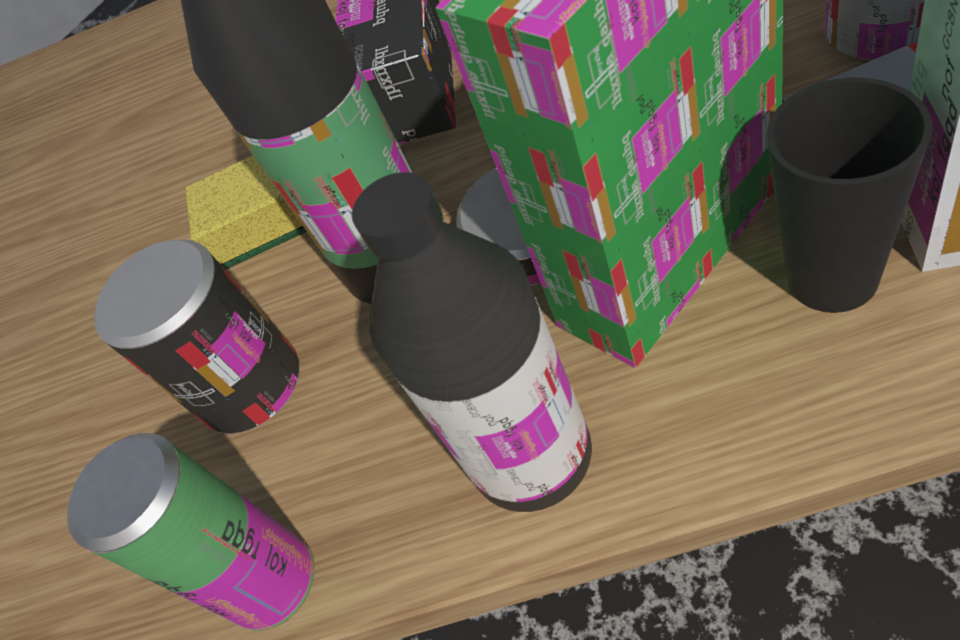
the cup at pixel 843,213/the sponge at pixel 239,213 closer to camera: the cup
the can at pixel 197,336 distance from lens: 17in
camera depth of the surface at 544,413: 14in
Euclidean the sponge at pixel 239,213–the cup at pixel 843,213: 16in
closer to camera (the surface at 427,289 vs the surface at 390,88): the surface at 427,289
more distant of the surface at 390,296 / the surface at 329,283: the surface at 329,283
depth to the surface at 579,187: 13in
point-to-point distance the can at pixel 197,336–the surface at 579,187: 9in
